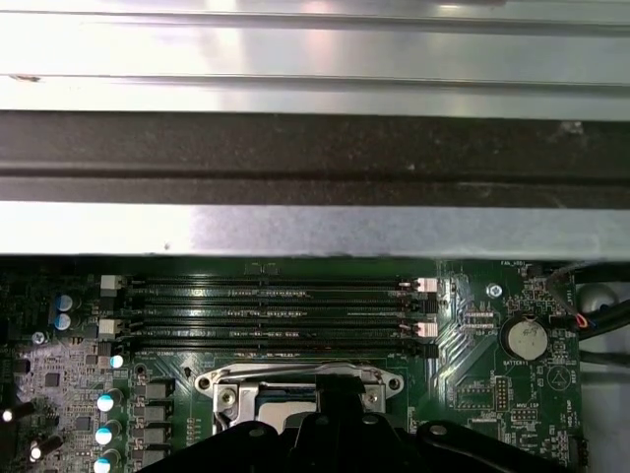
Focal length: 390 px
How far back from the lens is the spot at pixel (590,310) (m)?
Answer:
About 0.21 m
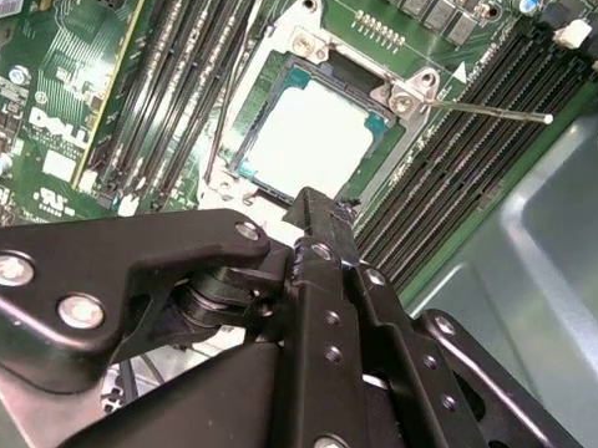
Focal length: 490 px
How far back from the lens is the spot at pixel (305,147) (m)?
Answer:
About 0.21 m
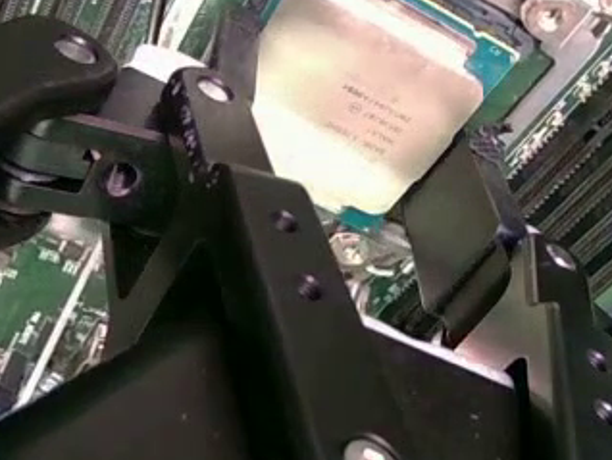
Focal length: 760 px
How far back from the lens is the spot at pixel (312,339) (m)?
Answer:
About 0.07 m
